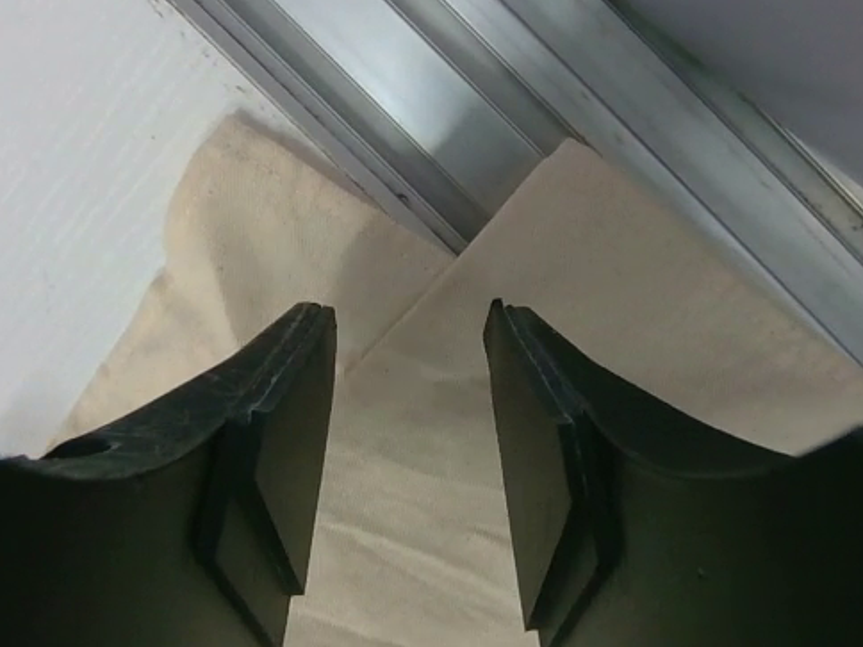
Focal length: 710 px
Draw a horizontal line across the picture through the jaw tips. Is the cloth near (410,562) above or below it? below
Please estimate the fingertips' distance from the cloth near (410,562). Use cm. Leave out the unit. 7.2
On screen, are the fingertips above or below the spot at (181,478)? above
